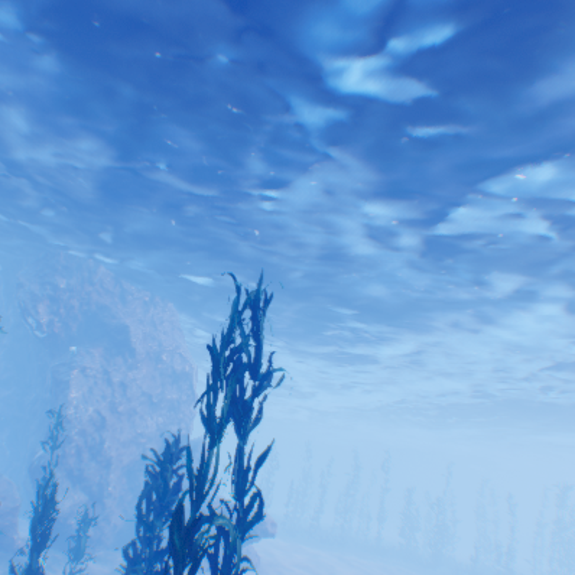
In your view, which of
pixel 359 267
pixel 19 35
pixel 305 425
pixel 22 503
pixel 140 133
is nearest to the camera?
pixel 19 35

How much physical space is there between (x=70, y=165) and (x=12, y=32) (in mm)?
4676

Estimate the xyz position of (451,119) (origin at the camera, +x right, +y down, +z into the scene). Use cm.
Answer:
(336, -346, 1098)

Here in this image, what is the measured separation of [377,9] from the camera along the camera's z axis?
8.89m

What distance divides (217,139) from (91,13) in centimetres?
393

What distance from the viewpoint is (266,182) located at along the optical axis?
45.4 ft

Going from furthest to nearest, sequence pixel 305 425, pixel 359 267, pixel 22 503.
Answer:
pixel 305 425 → pixel 22 503 → pixel 359 267

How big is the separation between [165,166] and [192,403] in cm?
1462

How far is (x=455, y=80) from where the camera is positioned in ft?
33.0

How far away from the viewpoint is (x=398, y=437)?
65694mm

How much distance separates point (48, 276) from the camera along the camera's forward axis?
20.0 meters

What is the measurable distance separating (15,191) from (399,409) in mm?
38487

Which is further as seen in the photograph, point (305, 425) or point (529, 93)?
point (305, 425)

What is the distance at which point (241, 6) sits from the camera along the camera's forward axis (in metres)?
9.02

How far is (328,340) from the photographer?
89.8 feet

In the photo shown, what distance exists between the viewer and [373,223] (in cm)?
1514

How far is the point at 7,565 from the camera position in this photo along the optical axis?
13.6 metres

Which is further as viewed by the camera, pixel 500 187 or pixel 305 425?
pixel 305 425

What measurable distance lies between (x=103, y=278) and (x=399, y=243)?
1372 cm

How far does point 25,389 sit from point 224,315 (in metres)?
11.5

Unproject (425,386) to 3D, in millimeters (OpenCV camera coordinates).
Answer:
(9689, 7338, 34302)

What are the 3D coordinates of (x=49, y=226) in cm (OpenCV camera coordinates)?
(-986, -250, 1839)

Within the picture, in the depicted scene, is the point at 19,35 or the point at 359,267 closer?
the point at 19,35
